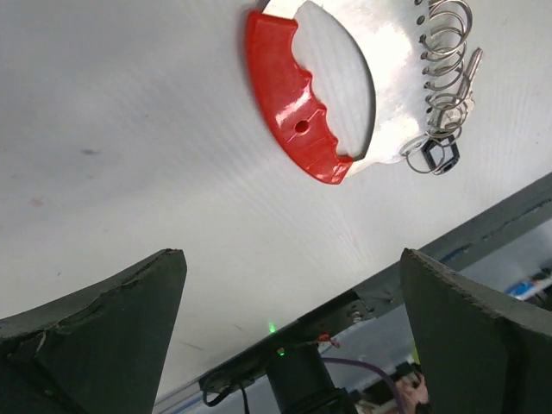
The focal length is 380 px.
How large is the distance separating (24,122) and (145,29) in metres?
0.060

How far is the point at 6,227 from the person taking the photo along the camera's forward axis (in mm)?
181

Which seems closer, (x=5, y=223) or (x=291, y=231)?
(x=5, y=223)

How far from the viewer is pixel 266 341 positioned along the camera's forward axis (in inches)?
15.54

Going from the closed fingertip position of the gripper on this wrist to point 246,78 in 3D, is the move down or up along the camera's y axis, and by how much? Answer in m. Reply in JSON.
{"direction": "up", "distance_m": 0.077}

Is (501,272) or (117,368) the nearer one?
(117,368)

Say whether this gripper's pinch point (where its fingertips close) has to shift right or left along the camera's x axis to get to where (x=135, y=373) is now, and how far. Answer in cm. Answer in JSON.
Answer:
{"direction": "left", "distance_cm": 4.5}

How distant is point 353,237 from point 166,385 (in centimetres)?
24.9

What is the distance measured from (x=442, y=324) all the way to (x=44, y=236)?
0.187m

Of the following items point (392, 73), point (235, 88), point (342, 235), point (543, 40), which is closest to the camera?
point (235, 88)

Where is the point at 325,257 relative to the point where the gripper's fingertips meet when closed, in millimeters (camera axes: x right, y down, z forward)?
(36, 22, 163)

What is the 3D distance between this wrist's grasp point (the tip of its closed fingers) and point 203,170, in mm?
76

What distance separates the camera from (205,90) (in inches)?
6.52

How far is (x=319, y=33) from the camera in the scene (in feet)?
0.539

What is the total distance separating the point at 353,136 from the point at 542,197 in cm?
30.5

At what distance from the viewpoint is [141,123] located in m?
0.167

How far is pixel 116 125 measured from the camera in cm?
16.3

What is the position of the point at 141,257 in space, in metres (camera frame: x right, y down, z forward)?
(-0.081, 0.031, 0.230)

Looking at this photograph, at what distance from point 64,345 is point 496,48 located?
245 millimetres

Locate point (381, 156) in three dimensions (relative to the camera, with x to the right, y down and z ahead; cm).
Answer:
(6.8, -3.3, 23.9)

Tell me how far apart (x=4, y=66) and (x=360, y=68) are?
0.485ft

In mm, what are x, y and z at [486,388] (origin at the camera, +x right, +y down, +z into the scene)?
(46, 40, 79)

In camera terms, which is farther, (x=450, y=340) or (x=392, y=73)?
(x=392, y=73)

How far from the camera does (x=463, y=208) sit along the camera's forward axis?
1.112 feet

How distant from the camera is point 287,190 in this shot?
233 mm

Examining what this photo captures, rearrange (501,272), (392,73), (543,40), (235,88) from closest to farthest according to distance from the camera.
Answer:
1. (235,88)
2. (392,73)
3. (543,40)
4. (501,272)

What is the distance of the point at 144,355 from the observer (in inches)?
4.43
